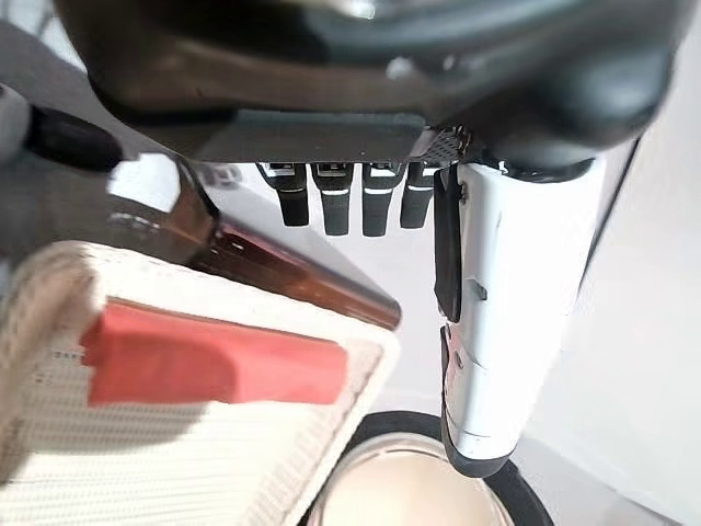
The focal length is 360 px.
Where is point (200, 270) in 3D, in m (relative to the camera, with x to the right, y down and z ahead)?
(-0.132, 0.010, 0.292)

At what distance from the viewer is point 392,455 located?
1.763 feet

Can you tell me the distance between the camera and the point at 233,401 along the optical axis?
0.30 meters

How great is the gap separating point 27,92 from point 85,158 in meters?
0.09

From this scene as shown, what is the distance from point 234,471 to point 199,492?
1.43 inches

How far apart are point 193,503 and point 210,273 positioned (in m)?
0.25

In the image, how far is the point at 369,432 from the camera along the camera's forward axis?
541mm

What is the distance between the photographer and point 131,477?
315 mm

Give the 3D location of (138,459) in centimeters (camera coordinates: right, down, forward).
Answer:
(-19.8, 17.9, 31.4)

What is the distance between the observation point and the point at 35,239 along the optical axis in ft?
1.53

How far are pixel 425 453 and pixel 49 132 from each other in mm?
682

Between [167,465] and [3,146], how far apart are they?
42.1 cm

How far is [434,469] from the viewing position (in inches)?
21.01

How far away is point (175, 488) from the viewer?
1.126ft

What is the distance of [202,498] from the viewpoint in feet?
1.19

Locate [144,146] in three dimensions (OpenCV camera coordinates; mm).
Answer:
(-326, -168, 531)

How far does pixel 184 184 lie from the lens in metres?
0.57
